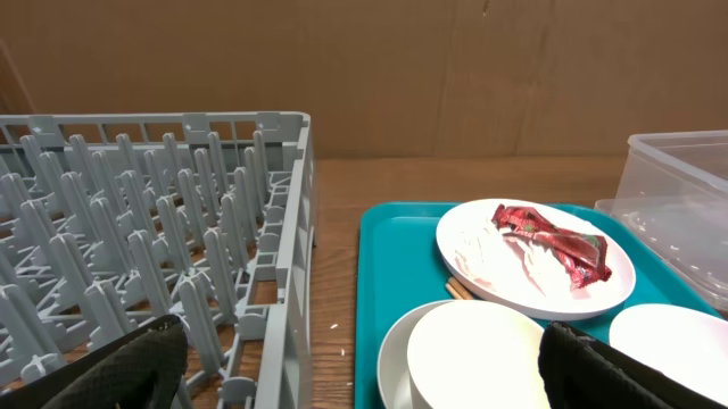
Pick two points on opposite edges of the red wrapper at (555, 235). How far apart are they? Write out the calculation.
Real size: about 11.2 cm
Edge pixels: (519, 206), (607, 278)
Size in the image = sqrt((607 - 519)^2 + (278 - 206)^2) = 114 px
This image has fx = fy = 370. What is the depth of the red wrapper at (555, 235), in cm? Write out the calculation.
Distance = focal length * real size / size in the image = 370 * 11.2 / 114 = 36.4 cm
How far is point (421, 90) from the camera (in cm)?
56.7
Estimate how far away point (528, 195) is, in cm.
51.6
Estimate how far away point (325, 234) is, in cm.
42.6
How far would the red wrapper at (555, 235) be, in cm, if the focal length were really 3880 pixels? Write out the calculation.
Distance = focal length * real size / size in the image = 3880 * 11.2 / 114 = 381.2 cm
